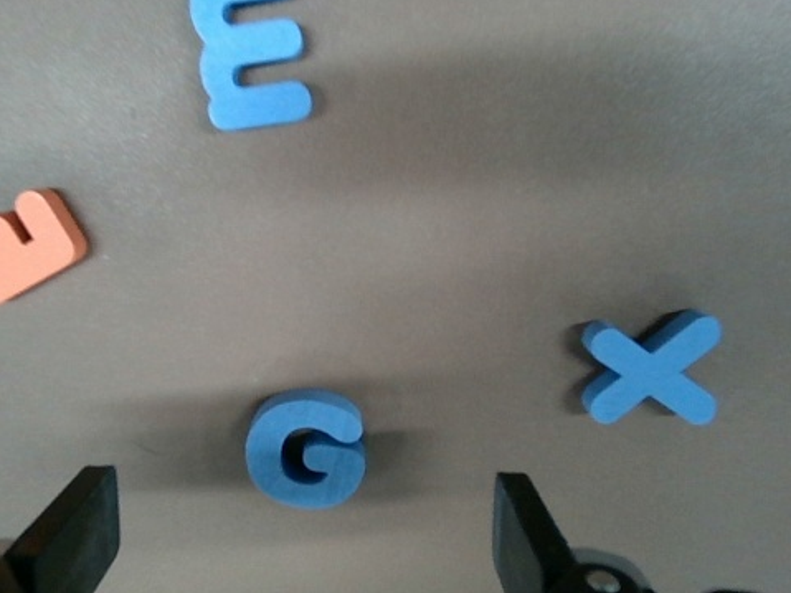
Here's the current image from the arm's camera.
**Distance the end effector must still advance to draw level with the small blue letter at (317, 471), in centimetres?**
Around 1.2 cm.

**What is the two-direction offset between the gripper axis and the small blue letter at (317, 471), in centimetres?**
0.2 cm right, 0.3 cm up.

